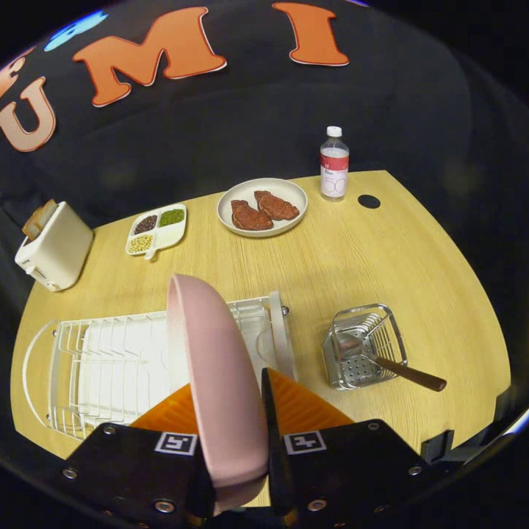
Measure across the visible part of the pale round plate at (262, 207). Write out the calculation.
Physical size ≈ 19.5 cm
Opposite edges: (216, 211), (307, 204)
Apparent size = √((307 - 216)² + (211 - 204)²) = 91 px
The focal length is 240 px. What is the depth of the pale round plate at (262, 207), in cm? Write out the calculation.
Distance = focal length × physical size / apparent size = 240 × 19.5 / 91 = 51.4 cm
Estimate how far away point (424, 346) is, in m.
0.26
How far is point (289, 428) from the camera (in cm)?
7.4
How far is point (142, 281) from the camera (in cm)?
45.1
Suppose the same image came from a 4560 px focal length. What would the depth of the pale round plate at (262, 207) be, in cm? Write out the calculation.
Distance = focal length × physical size / apparent size = 4560 × 19.5 / 91 = 977.1 cm
